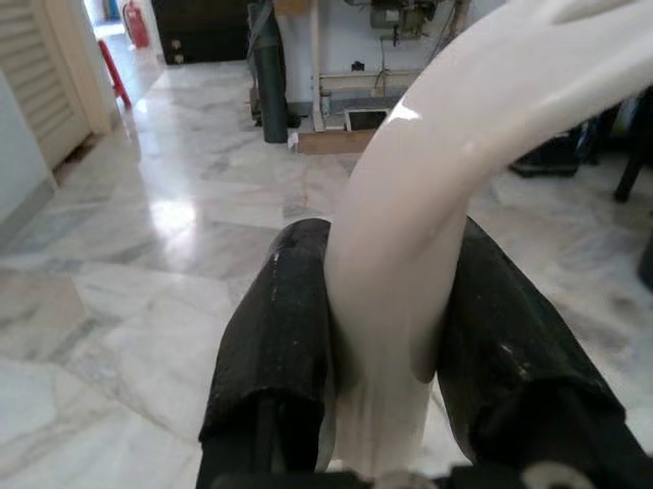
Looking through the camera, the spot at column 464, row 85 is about 0.085 meters away.
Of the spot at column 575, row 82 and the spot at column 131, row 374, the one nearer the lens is the spot at column 575, row 82.
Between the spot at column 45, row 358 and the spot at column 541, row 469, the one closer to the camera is the spot at column 541, row 469.
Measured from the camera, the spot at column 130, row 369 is 1.000 meters away.
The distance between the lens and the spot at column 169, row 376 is 0.980 meters.
